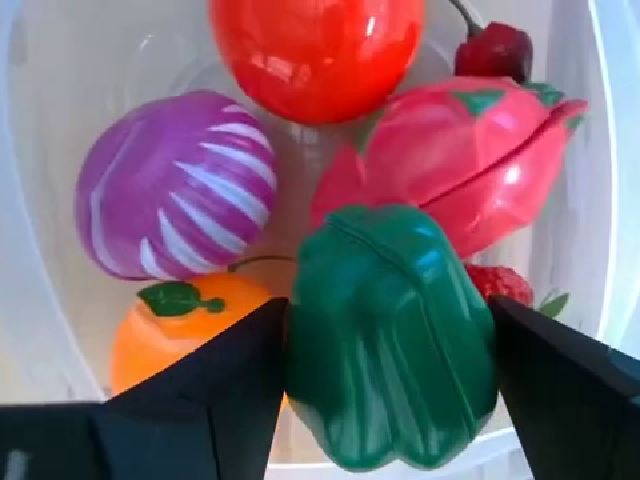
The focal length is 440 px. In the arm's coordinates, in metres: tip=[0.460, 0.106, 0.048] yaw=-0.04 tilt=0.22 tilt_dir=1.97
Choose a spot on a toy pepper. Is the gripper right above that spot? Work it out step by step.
Toy pepper: at (384, 335)
Where the gripper would land: (394, 315)
Gap right in the picture ≈ -0.001 m
Gap up in the picture ≈ 0.005 m (as if seen from straight overhead; perspective puts the point's pixel below the landing spot)
Picture right, in the arm's axes = (cos(yaw), sin(yaw)) = (cos(-0.04), sin(-0.04)) = (0.999, -0.040)
Picture up, in the arm's axes = (-sin(yaw), cos(yaw)) = (0.040, 0.999)
Move = gap right · picture right + gap up · picture up = -0.001 · (0.999, -0.040) + 0.005 · (0.040, 0.999) = (-0.001, 0.005) m
New position = tip + move = (0.460, 0.106) + (-0.001, 0.005) = (0.459, 0.111) m
Length of the move = √((-0.001)² + 0.005²) = 0.005 m
Lined up (within 0.02 m)? 0.005 < 0.02, so yes
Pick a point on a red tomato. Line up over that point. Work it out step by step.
Red tomato: at (315, 55)
Where the gripper would land: (394, 315)
Gap right in the picture ≈ -0.019 m
Gap up in the picture ≈ 0.062 m
Picture right, in the arm's axes = (cos(yaw), sin(yaw)) = (cos(-0.04), sin(-0.04)) = (0.999, -0.040)
Picture up, in the arm's axes = (-sin(yaw), cos(yaw)) = (0.040, 0.999)
Move = gap right · picture right + gap up · picture up = -0.019 · (0.999, -0.040) + 0.062 · (0.040, 0.999) = (-0.017, 0.063) m
New position = tip + move = (0.460, 0.106) + (-0.017, 0.063) = (0.443, 0.169) m
Length of the move = √((-0.017)² + 0.063²) = 0.065 m
Lined up before moving (within 0.02 m)? 0.065 ≥ 0.02, so no
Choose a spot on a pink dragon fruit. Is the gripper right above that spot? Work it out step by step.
Pink dragon fruit: at (451, 160)
Where the gripper would land: (394, 315)
Gap right in the picture ≈ 0.013 m
Gap up in the picture ≈ 0.039 m
Picture right, in the arm's axes = (cos(yaw), sin(yaw)) = (cos(-0.04), sin(-0.04)) = (0.999, -0.040)
Picture up, in the arm's axes = (-sin(yaw), cos(yaw)) = (0.040, 0.999)
Move = gap right · picture right + gap up · picture up = 0.013 · (0.999, -0.040) + 0.039 · (0.040, 0.999) = (0.015, 0.038) m
New position = tip + move = (0.460, 0.106) + (0.015, 0.038) = (0.475, 0.144) m
Length of the move = √(0.015² + 0.038²) = 0.041 m
Lined up (within 0.02 m)? 0.041 ≥ 0.02, so no
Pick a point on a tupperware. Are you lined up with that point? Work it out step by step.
Tupperware: at (624, 160)
Where the gripper would land: (394, 315)
Gap right in the picture ≈ 0.078 m
Gap up in the picture ≈ 0.040 m
Picture right, in the arm's axes = (cos(yaw), sin(yaw)) = (cos(-0.04), sin(-0.04)) = (0.999, -0.040)
Picture up, in the arm's axes = (-sin(yaw), cos(yaw)) = (0.040, 0.999)
Move = gap right · picture right + gap up · picture up = 0.078 · (0.999, -0.040) + 0.040 · (0.040, 0.999) = (0.080, 0.037) m
New position = tip + move = (0.460, 0.106) + (0.080, 0.037) = (0.540, 0.143) m
Length of the move = √(0.080² + 0.037²) = 0.088 m
Lined up (within 0.02 m)? 0.088 ≥ 0.02, so no
